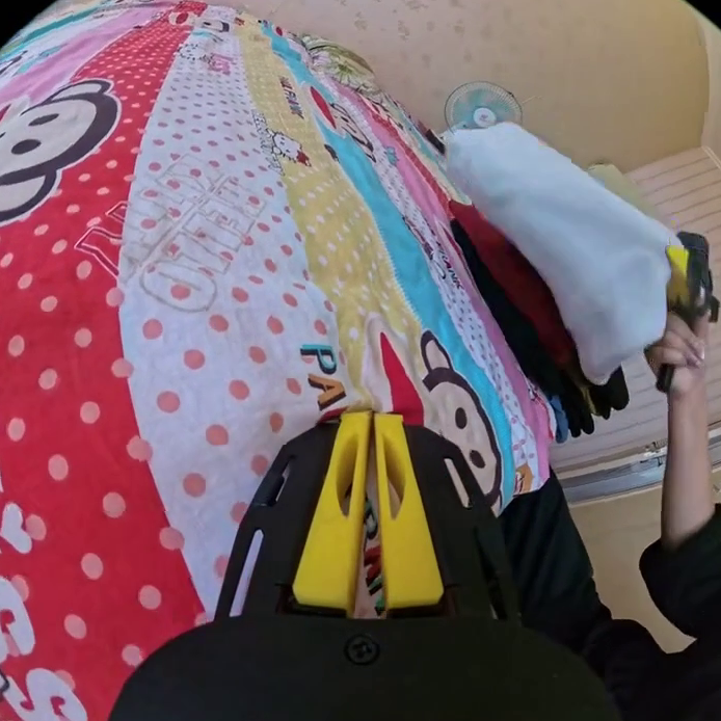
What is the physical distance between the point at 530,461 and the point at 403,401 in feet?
1.28

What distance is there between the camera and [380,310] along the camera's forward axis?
0.30m

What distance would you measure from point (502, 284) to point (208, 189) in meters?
0.66

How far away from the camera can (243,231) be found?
0.22 meters

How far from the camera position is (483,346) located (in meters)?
0.53

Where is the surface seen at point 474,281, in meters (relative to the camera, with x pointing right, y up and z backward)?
(0.288, 0.213, -0.718)

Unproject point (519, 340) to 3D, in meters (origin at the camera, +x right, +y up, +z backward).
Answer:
(0.394, 0.064, -0.670)

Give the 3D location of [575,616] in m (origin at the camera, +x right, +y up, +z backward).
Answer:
(0.471, -0.525, -0.355)

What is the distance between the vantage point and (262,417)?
6.19 inches

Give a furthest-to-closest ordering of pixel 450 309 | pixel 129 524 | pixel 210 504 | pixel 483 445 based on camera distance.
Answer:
pixel 450 309
pixel 483 445
pixel 210 504
pixel 129 524

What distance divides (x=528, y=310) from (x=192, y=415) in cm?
72.9

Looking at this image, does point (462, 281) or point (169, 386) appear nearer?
point (169, 386)

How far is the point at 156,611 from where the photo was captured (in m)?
0.07

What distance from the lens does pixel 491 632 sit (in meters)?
0.04

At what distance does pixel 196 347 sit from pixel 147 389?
0.04 metres

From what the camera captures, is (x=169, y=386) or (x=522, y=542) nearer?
(x=169, y=386)

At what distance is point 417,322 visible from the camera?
14.06 inches

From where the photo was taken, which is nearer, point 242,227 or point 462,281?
point 242,227

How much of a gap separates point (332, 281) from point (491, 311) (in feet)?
1.83

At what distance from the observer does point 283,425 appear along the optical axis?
0.536ft

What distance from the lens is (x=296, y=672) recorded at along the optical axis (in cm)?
3.2

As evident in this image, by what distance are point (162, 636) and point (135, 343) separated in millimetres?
140

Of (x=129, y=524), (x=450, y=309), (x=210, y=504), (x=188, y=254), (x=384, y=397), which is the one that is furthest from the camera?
(x=450, y=309)
